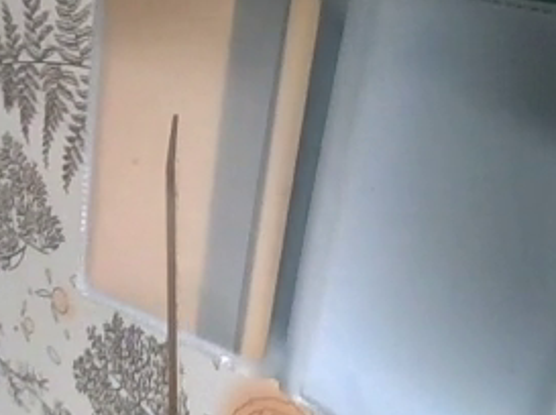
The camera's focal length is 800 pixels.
At what distance from the camera does the card holder at (483,243) appear?
[a] 156.7 centimetres
[b] 71.7 centimetres
[c] 32.8 centimetres
[d] 15.0 centimetres
Answer: d
distance pixel (204,200) and pixel (495,338)
[a] 17.8 centimetres
[b] 6.9 centimetres
[c] 11.0 centimetres
Answer: b
From the camera, how far is pixel (204,200)?
[a] 36.9 centimetres
[b] 26.0 centimetres
[c] 18.2 centimetres
[d] 52.5 centimetres
Answer: c
What depth would a depth sensor at the camera report for pixel (520,190)?
[a] 8.7 centimetres
[b] 14.4 centimetres
[c] 5.3 centimetres
Answer: b
What's the range from the camera to pixel (3,393)?
[a] 94.9 centimetres
[b] 30.4 centimetres
[c] 17.2 centimetres
[d] 53.7 centimetres
Answer: b
I need to know: is pixel (143,239) over 44 centimetres from the camera?
[a] Yes
[b] No
Answer: b
How far back from the lens is pixel (495,338)?
[a] 15.2 centimetres
[b] 10.8 centimetres
Answer: a
From this vantage point, how far off is pixel (550,127)?
[a] 13.9 centimetres
[b] 3.3 centimetres
[c] 1.6 centimetres
[d] 6.8 centimetres
Answer: a
